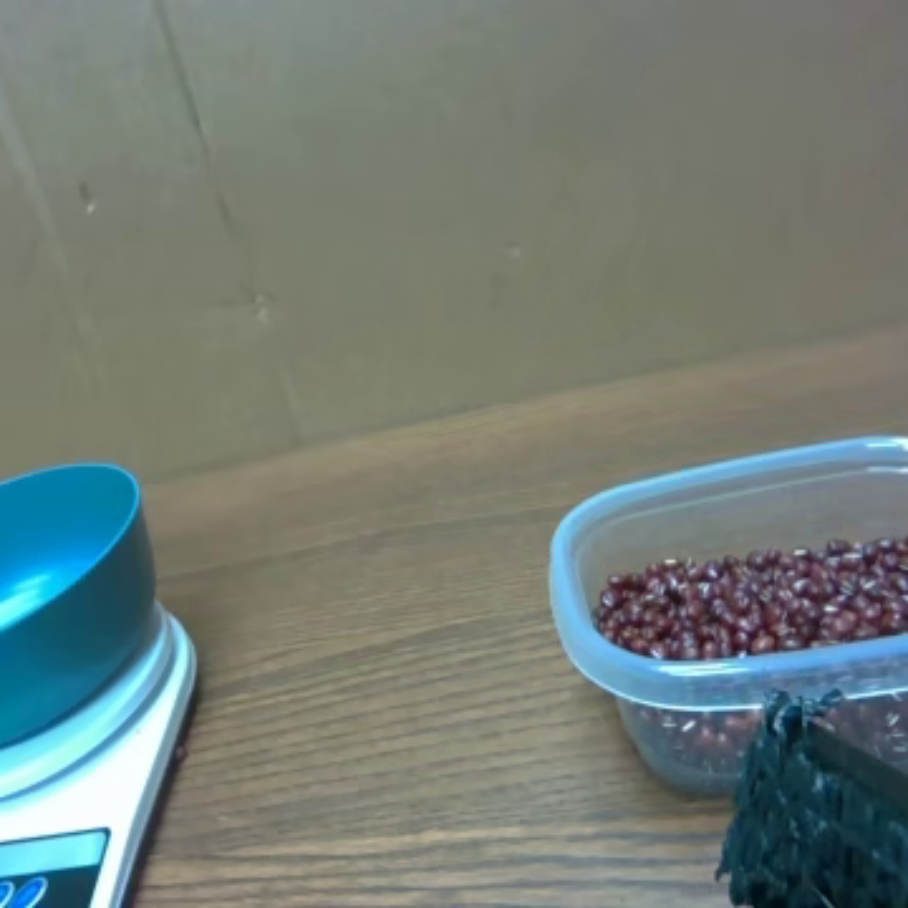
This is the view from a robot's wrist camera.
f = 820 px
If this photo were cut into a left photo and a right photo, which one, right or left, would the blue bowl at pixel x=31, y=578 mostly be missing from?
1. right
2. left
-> 1.
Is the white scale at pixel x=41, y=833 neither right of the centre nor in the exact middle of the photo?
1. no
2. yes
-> 2.
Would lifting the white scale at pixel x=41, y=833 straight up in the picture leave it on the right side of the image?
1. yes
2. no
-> 2.
